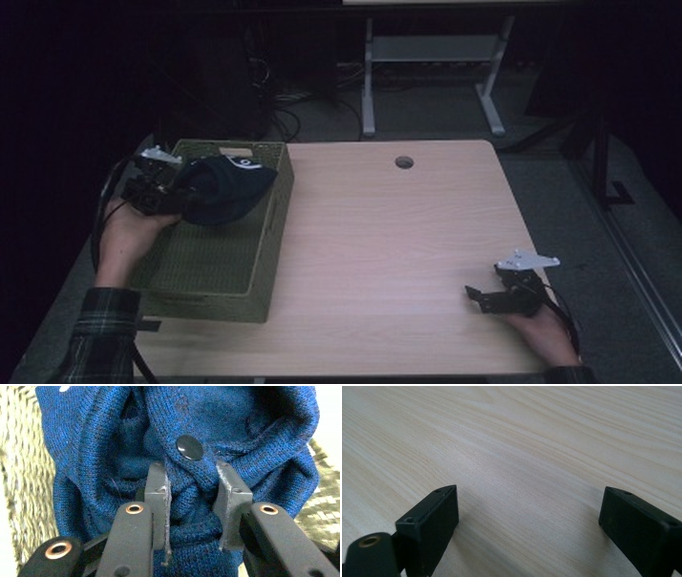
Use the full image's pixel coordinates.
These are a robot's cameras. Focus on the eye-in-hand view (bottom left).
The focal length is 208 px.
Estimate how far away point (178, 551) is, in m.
0.088
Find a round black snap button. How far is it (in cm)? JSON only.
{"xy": [189, 447], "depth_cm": 9.2}
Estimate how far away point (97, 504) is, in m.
0.093
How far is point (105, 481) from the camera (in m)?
0.098
